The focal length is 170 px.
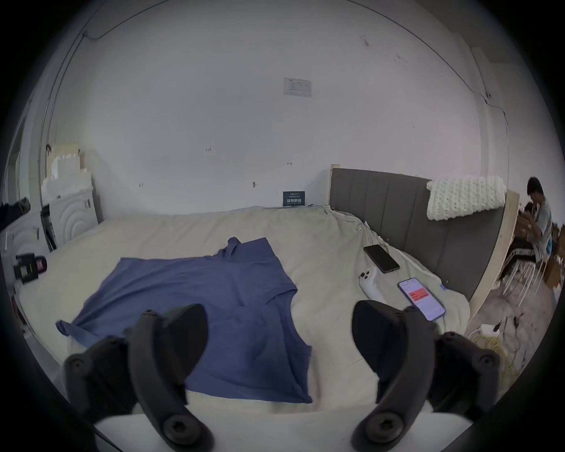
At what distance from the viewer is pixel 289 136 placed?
114.3 centimetres

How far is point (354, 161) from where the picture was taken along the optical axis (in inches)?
50.56

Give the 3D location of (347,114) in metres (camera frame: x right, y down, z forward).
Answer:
(0.546, -0.940, 1.132)

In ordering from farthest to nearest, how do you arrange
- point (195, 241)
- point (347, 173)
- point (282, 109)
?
point (282, 109) → point (347, 173) → point (195, 241)

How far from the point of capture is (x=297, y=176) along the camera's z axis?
125.8 centimetres

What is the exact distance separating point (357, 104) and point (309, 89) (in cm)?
44.7

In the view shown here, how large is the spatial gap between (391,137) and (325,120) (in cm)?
72.5

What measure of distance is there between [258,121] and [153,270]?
45.03 inches

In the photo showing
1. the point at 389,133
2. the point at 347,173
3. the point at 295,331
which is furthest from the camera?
the point at 389,133

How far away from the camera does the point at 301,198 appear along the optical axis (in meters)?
1.32

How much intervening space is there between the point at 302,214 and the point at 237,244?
0.55 m

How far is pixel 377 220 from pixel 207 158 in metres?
1.17

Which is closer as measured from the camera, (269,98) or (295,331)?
(295,331)

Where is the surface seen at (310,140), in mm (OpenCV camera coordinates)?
(212, -664, 1176)

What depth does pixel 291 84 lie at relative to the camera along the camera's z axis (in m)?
0.99

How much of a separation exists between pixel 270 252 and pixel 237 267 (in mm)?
126

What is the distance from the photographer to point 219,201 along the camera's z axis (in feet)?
4.00

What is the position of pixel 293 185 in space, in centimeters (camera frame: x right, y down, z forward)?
(8.3, -32.1, 127.6)

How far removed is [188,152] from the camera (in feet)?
3.45

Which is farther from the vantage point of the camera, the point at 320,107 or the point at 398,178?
the point at 320,107

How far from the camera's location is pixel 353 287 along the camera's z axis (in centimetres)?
41.9

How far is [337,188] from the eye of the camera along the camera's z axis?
1.08 meters

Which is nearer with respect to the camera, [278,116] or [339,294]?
[339,294]
